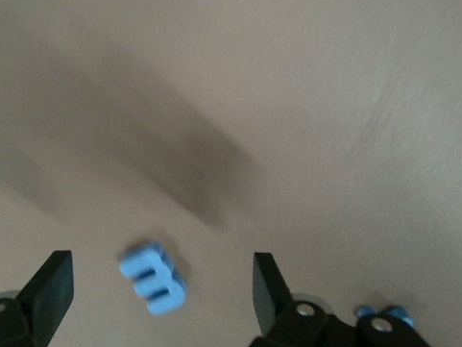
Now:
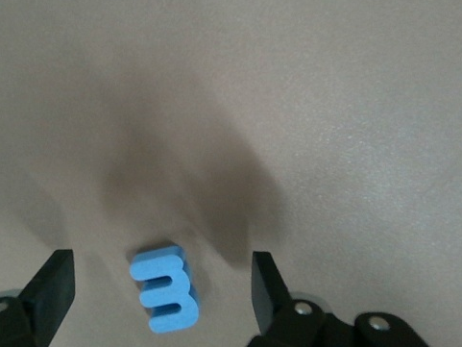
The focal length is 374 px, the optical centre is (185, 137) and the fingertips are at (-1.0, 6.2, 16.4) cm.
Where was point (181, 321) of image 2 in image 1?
[171, 302]
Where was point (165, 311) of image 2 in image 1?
[156, 297]
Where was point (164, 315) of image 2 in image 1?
[156, 299]
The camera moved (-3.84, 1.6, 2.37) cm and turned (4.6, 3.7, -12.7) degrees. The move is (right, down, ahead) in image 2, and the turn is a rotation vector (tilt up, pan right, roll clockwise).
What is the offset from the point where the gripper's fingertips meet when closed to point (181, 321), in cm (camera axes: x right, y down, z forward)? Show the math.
Match in image 1: (171, 302)
Lens distortion: small
Without the rotation = (171, 302) rotated by (-4.6, -3.7, 12.7) degrees = (105, 330)
Parallax in x = 105 - 181 = -76 px
Pixels from centre = 105 - 185 = -80 px
Depth = (focal length · move right - pixels from centre · move ahead) / parallax = (374 · (-3.84) - (-80) · 2.37) / (-76) = (-1436.16 - (-189.6)) / (-76) = -1246.56 / (-76) = 16.4 cm
Right of the camera = (x - centre x) · depth / focal length = (181 - 185) · 16.4 / 374 = -0.2 cm
Down from the camera = (y - centre y) · depth / focal length = (321 - 137) · 16.4 / 374 = 8.1 cm
From the fingertips = (right, down, depth) - fingertips = (-0.2, 8.1, 16.4) - (-1.0, 6.2, 16.4) = (0.8, 1.9, 0.0) cm
Between the fingers? no
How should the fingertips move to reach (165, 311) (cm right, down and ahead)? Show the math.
Match in image 1: (156, 297)
Lens distortion: small
Without the rotation = (156, 297) rotated by (-4.6, -3.7, 12.7) degrees = (90, 322)
Parallax in x = 90 - 165 = -75 px
Pixels from centre = 90 - 185 = -95 px
Depth = (focal length · move right - pixels from centre · move ahead) / parallax = (374 · (-3.84) - (-95) · 2.37) / (-75) = (-1436.16 - (-225.15)) / (-75) = -1211.01 / (-75) = 16.1 cm
Right of the camera = (x - centre x) · depth / focal length = (165 - 185) · 16.1 / 374 = -0.9 cm
Down from the camera = (y - centre y) · depth / focal length = (311 - 137) · 16.1 / 374 = 7.5 cm
From the fingertips = (right, down, depth) - fingertips = (-0.9, 7.5, 16.1) - (-1.0, 6.2, 16.4) = (0.1, 1.3, -0.3) cm
Between the fingers? maybe
